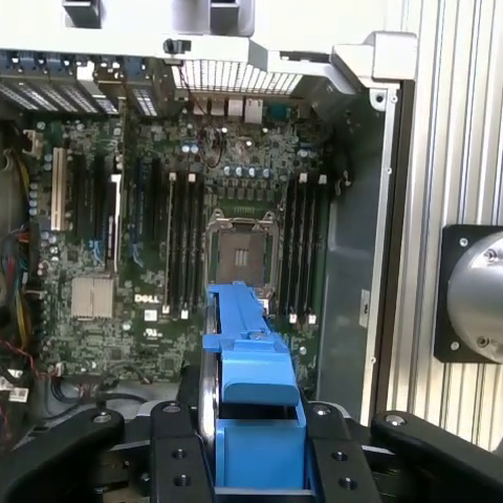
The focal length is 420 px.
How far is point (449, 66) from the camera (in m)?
0.462
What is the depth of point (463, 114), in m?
0.468
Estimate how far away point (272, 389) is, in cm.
10.5
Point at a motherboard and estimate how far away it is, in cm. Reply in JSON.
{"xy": [153, 210], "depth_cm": 44.8}
